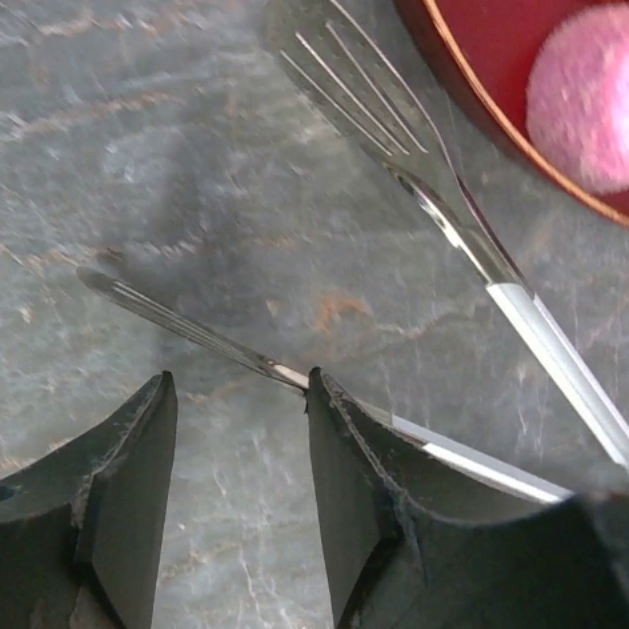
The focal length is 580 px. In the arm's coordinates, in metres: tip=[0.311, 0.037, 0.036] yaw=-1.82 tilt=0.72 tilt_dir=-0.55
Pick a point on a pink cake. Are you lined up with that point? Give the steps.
Pink cake: pixel (596, 136)
Spot straight below the gripper: (215, 356)
Offset right in the image ≈ 0.108 m
Offset up in the image ≈ 0.066 m
Image right, in the arm's axes = (cos(yaw), sin(yaw)) = (cos(-1.82), sin(-1.82)) = (-0.247, -0.969)
Image up, in the arm's axes = (-sin(yaw), cos(yaw)) = (0.969, -0.247)
Move = offset right · image right + offset up · image up = 0.108 · (-0.247, -0.969) + 0.066 · (0.969, -0.247) = (0.037, -0.121) m
Target = tip + move = (0.311, 0.037) + (0.037, -0.121) = (0.348, -0.084) m
Length of the move = √(0.037² + (-0.121)²) = 0.127 m
Lined up (within 0.02 m)? 0.127 ≥ 0.02, so no
